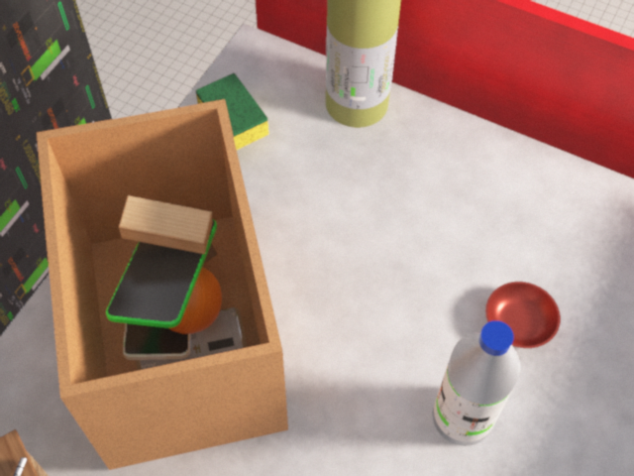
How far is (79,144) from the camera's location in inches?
37.32

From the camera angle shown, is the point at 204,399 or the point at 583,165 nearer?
the point at 204,399

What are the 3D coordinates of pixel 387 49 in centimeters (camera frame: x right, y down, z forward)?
(8.8, -23.4, 110.0)

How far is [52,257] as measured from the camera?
855mm

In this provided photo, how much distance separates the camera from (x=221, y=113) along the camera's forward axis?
37.25 inches

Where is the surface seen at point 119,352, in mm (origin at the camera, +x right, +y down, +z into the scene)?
(-231, 134, 1039)

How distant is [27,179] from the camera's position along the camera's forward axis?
1593 millimetres

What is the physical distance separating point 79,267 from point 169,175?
14.8cm

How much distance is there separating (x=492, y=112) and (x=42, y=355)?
27.60 inches

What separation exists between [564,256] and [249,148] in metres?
0.433

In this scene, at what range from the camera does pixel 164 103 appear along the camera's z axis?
2.125m

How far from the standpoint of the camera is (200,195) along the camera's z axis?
1.080 m

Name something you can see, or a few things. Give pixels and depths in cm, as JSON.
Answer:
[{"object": "sponge", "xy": [239, 108], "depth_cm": 118.4}, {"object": "bottle", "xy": [476, 384], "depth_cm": 85.1}]

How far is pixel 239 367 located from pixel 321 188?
1.309ft

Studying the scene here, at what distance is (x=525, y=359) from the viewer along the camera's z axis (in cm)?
104.0

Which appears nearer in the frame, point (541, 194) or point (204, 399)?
point (204, 399)

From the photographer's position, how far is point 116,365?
1031 mm

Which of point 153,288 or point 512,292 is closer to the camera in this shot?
point 153,288
